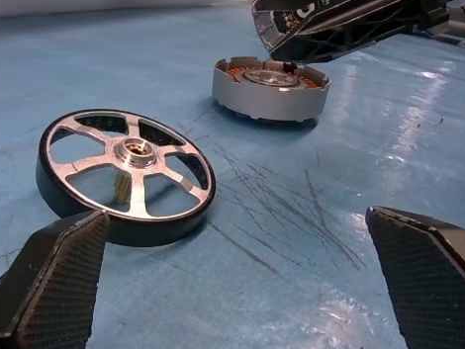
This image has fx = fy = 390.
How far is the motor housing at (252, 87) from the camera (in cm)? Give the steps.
Actual size ≈ 8.8 cm
Endpoints: (213, 80), (324, 101)
Size in pixels = √((324 − 213)² + (101 − 80)²) = 113 px
Depth = focal length × actual size / size in pixels = 390 × 8.8 / 113 = 30.4 cm
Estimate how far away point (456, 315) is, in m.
0.069
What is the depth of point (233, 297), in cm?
15.1
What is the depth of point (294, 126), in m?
0.308
